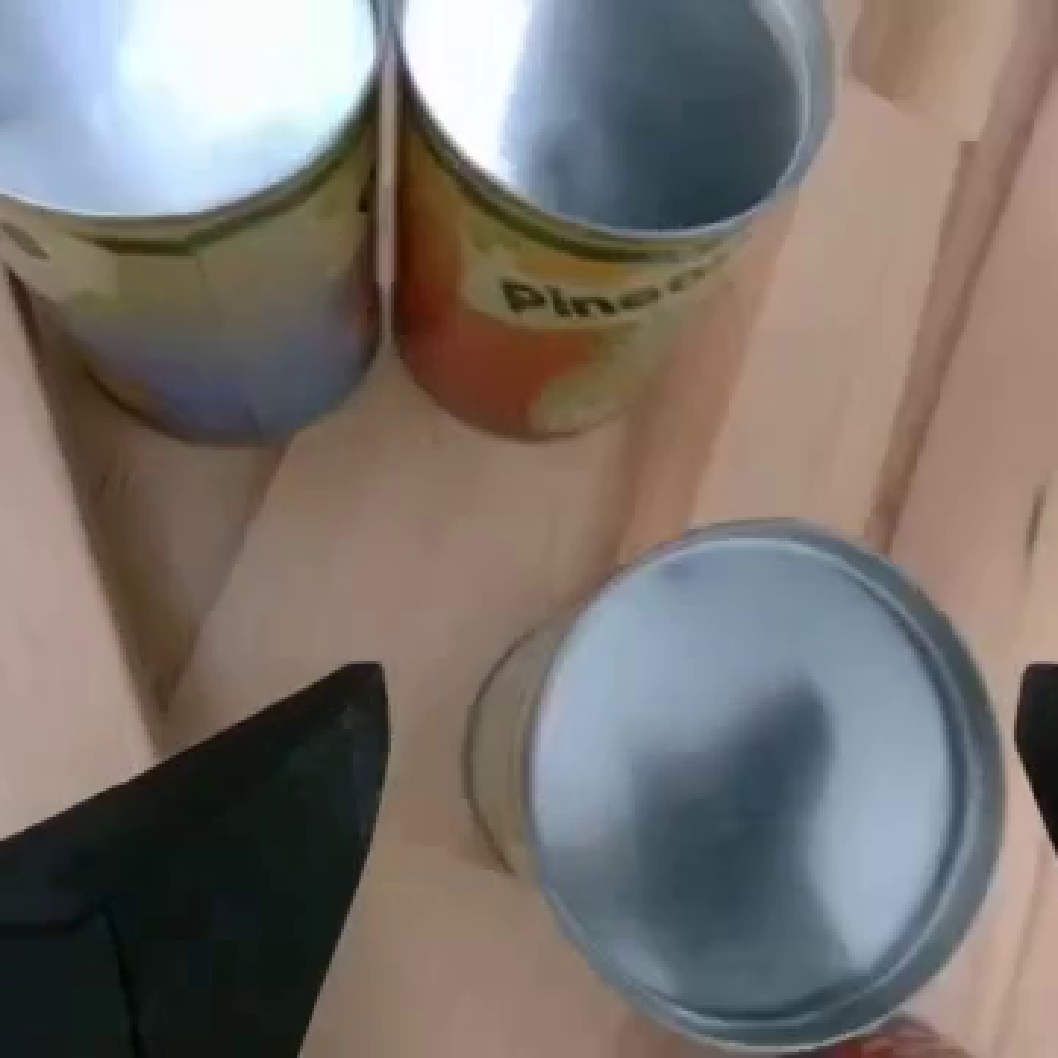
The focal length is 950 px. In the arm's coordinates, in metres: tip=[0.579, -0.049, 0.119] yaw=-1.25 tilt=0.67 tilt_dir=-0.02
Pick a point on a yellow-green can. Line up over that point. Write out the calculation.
Yellow-green can: pixel (756, 780)
Spot straight below the gripper: (689, 706)
Gap right in the picture ≈ 0.009 m
Gap up in the picture ≈ -0.009 m
Picture right, in the arm's axes = (cos(yaw), sin(yaw)) = (cos(-1.25), sin(-1.25)) = (0.315, -0.949)
Picture up, in the arm's axes = (-sin(yaw), cos(yaw)) = (0.949, 0.315)
Move = gap right * picture right + gap up * picture up = 0.009 * (0.315, -0.949) + (-0.009) * (0.949, 0.315) = (-0.006, -0.011) m
New position = tip + move = (0.579, -0.049) + (-0.006, -0.011) = (0.573, -0.060) m
Distance to move = sqrt((-0.006)^2 + (-0.011)^2) = 0.013 m
Lined up before the move (within 0.02 m)? 0.013 < 0.02, so yes
